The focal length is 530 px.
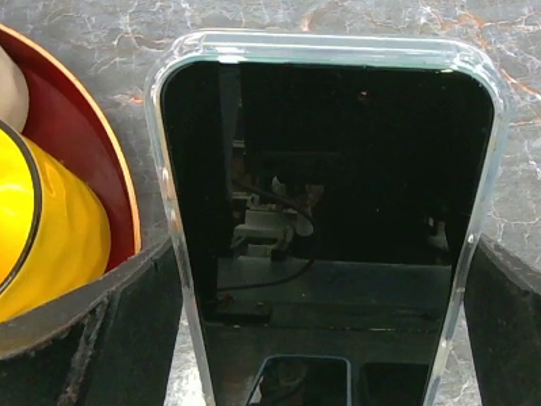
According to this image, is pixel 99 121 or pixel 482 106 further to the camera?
pixel 99 121

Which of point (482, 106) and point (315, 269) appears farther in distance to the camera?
point (315, 269)

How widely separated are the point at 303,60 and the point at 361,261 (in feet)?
0.184

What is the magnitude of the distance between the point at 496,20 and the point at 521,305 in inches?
10.39

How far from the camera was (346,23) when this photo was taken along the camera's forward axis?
31.0cm

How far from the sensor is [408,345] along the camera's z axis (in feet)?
0.499

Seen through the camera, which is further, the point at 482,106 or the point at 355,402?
the point at 355,402

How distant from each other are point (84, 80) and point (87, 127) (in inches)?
1.38

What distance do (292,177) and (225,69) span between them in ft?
0.096

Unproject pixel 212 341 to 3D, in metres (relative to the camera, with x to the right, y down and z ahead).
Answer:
(-0.017, 0.041, 0.160)

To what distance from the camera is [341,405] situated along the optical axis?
176 mm

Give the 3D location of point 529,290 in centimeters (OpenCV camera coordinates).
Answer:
(4.8, 1.6, 9.4)

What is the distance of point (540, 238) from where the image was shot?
272mm

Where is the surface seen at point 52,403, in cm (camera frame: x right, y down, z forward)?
(-2.8, 2.6, 7.2)

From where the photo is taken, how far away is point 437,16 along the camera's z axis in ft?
1.005

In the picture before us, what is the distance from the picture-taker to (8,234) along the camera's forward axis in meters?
0.283

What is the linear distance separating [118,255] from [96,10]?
0.152 meters

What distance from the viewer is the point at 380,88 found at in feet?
0.338

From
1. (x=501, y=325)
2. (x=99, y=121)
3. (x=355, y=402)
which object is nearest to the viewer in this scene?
(x=501, y=325)

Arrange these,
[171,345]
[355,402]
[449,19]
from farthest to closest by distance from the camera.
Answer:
[449,19]
[355,402]
[171,345]

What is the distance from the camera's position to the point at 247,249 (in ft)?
0.445

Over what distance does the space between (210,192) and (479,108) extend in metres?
0.062

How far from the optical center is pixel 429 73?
0.326 feet
